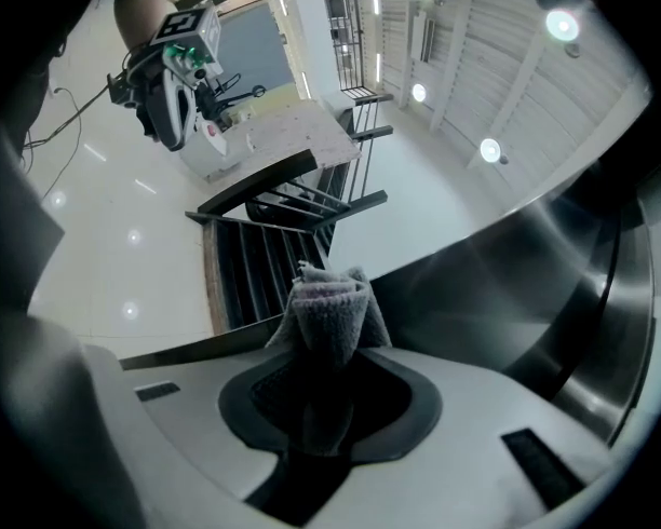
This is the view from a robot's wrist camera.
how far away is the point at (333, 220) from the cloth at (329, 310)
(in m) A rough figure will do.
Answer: 2.36 meters
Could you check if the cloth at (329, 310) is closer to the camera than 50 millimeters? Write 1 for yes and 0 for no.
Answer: 0
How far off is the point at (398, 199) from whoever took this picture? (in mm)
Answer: 3342 millimeters
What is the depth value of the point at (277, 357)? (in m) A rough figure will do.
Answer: 0.07 meters
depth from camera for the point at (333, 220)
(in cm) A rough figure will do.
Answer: 234 centimeters
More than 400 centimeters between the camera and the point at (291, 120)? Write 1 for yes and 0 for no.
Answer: 0
